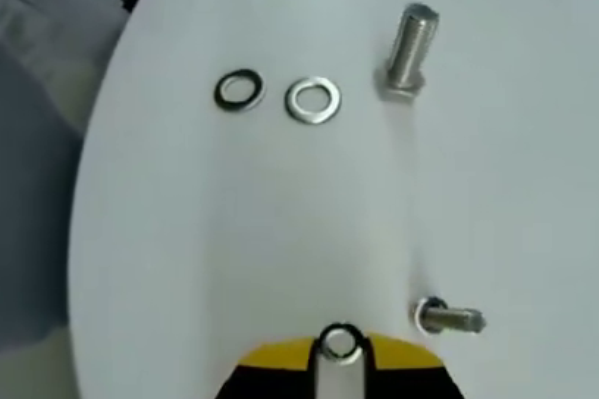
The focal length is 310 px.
I'm wondering whether the small washer at (311, 118) is less wide than 2 centimetres.
A. Yes
B. No
B. No
From the camera, how far is the thick silver bolt at (419, 19)?
A. 25.6 centimetres
B. 49.9 centimetres
C. 6.8 centimetres
D. 13.2 centimetres
D. 13.2 centimetres
Between the thick silver bolt at (419, 19) and the small washer at (311, 118), what's the distance?
A. 5.7 centimetres
B. 8.6 centimetres
C. 12.8 centimetres
B. 8.6 centimetres
